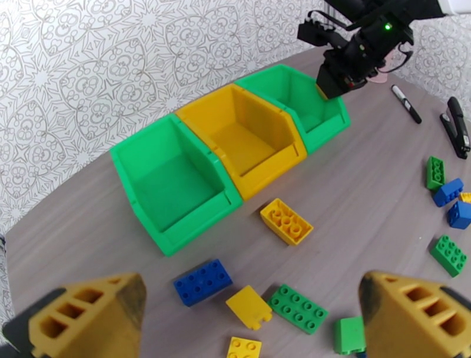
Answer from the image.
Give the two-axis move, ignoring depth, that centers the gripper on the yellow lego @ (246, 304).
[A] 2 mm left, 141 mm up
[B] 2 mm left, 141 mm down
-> [B] 2 mm left, 141 mm down
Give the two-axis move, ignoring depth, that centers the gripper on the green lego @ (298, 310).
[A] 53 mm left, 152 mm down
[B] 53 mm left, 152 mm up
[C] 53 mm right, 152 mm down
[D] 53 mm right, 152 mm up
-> [C] 53 mm right, 152 mm down
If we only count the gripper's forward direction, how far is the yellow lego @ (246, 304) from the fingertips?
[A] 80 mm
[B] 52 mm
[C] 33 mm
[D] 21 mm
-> [A] 80 mm
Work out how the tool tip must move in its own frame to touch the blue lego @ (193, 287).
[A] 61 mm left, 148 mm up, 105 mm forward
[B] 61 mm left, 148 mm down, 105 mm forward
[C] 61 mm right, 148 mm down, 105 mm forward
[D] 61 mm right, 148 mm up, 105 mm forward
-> [B] 61 mm left, 148 mm down, 105 mm forward
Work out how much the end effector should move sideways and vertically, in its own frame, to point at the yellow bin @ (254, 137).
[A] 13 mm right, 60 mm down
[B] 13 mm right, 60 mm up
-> [A] 13 mm right, 60 mm down
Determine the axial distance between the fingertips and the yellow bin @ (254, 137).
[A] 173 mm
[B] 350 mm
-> [B] 350 mm
